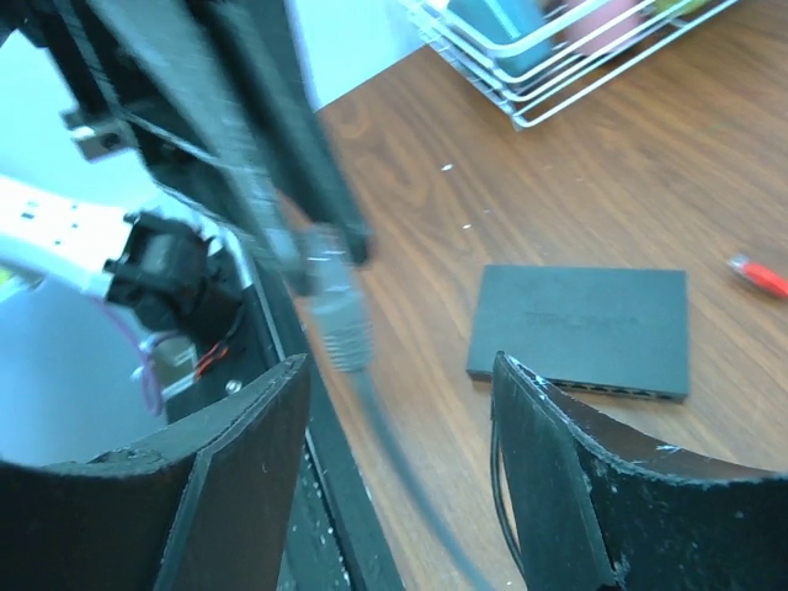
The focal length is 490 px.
lateral correction for the red plug (mm; count left as positive): -264
the red plug ahead of fingertips along the approach axis (mm): 163
